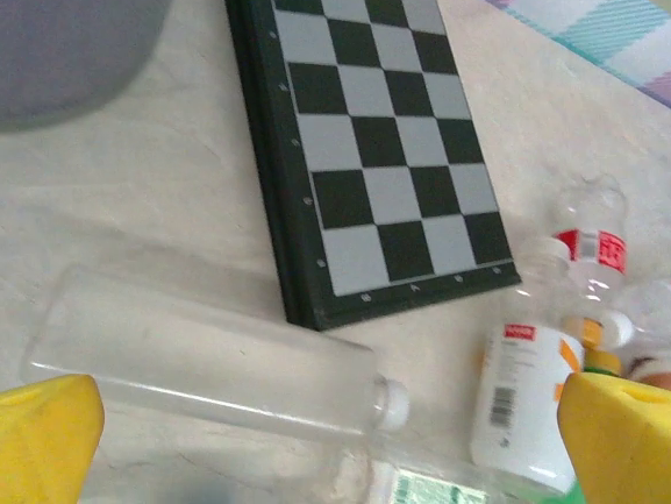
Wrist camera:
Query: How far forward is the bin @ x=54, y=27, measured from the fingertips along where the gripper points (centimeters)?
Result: 12.5 centimeters
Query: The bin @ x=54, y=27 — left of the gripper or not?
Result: yes
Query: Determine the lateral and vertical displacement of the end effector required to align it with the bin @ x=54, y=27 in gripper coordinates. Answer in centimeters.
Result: left: 10.6 centimeters, up: 6.5 centimeters
